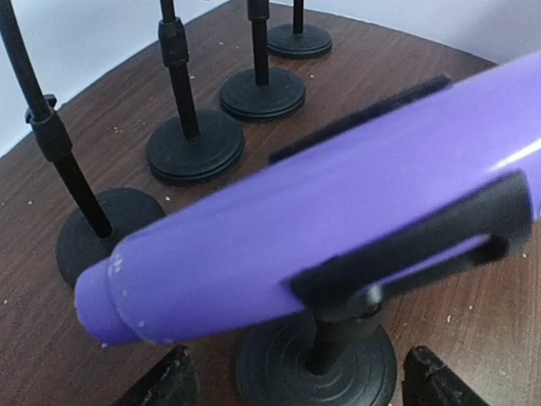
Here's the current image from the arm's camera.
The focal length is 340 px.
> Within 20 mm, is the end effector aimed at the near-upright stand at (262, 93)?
No.
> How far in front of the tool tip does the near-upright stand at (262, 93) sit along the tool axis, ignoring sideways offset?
Looking down the gripper's axis, the fingertips are behind the near-upright stand at (262, 93) by 35.2 cm.
